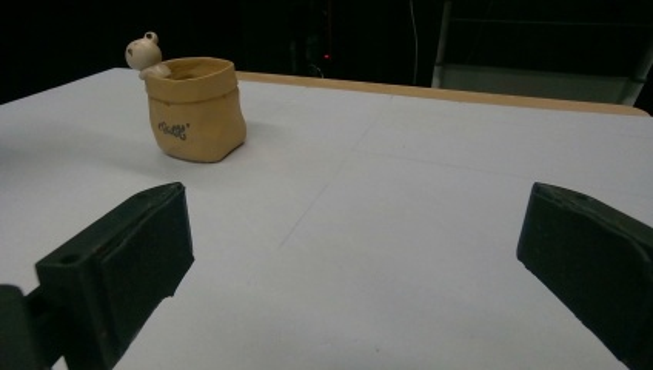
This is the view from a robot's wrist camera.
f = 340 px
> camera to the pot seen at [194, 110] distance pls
27.2 centimeters
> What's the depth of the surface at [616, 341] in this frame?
6.6 centimeters
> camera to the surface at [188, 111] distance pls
27.2 centimeters
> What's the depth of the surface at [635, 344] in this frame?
6.3 centimeters
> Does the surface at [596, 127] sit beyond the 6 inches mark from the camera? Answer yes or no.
Yes
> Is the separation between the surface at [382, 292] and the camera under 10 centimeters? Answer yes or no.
No
